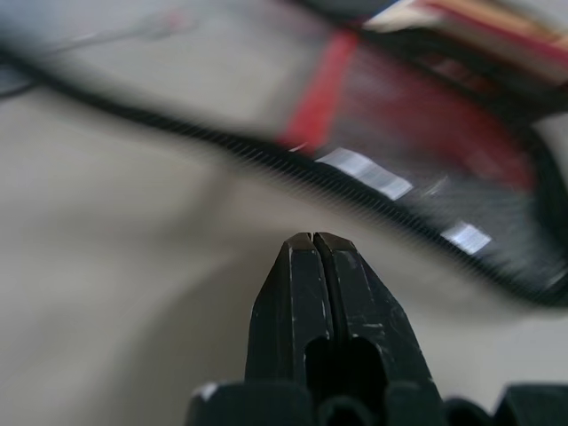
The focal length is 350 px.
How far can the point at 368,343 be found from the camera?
5.8 cm

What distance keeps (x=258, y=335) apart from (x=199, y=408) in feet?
0.056

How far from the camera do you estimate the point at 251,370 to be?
0.061 meters

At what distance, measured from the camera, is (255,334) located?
2.53 inches

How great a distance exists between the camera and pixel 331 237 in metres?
0.084

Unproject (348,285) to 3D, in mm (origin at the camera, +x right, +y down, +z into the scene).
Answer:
(12, 14, 67)

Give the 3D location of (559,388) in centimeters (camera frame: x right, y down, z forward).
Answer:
(4.1, 2.6, 5.1)

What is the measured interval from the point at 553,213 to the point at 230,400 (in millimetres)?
133

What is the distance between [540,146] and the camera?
0.493 ft

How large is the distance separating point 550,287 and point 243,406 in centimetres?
10.3

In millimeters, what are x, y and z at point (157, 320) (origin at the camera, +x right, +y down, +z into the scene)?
(-35, 29, 96)

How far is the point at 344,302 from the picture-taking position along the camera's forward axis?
6.3 cm

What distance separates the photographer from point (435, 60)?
0.168m

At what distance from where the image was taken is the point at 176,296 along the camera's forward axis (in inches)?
3.93

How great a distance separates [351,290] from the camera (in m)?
0.066
